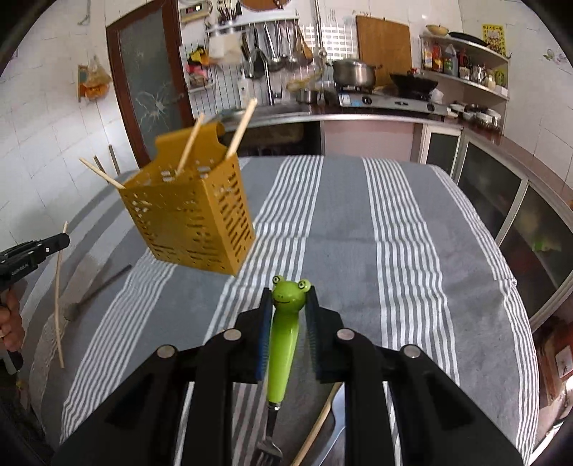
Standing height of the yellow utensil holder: 5.9 inches
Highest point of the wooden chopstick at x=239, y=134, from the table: 6.9 inches
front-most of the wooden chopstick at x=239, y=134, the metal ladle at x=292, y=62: The wooden chopstick
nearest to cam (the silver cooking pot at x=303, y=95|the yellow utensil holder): The yellow utensil holder
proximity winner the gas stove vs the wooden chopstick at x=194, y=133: The wooden chopstick
